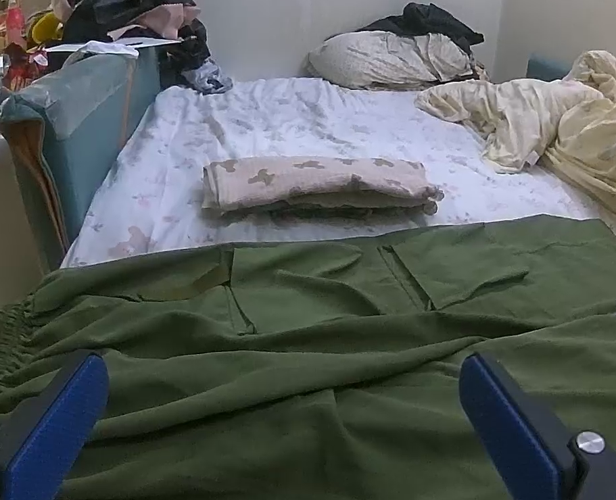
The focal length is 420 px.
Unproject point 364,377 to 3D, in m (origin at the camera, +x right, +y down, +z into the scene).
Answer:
(0.047, 0.105, 0.332)

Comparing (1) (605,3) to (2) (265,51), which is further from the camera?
(2) (265,51)

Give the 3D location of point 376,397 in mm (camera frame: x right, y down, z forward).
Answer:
(56, 119, 319)

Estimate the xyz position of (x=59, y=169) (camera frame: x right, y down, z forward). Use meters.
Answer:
(-0.306, -0.098, 0.442)

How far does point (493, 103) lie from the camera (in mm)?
1034

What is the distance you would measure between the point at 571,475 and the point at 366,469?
24.3 centimetres

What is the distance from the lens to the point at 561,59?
1254 mm

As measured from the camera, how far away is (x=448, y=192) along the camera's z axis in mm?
698

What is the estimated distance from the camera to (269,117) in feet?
3.449

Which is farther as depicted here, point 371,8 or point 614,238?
point 371,8

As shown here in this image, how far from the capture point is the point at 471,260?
536mm

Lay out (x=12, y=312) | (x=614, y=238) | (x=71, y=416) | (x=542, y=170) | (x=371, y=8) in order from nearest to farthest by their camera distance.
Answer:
(x=71, y=416), (x=12, y=312), (x=614, y=238), (x=542, y=170), (x=371, y=8)

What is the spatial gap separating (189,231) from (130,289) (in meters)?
0.145

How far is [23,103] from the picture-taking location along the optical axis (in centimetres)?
37.3

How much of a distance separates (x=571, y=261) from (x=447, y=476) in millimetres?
423

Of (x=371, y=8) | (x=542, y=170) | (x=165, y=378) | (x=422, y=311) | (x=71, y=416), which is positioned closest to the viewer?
(x=71, y=416)

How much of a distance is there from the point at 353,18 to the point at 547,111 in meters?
0.962

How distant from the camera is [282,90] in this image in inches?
51.74

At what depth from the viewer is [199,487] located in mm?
241

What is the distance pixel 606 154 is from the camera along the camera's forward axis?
2.156 ft

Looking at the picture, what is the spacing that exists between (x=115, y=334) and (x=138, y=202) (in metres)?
0.277

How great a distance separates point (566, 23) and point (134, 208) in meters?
1.588

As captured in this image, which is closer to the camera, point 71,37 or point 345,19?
point 71,37
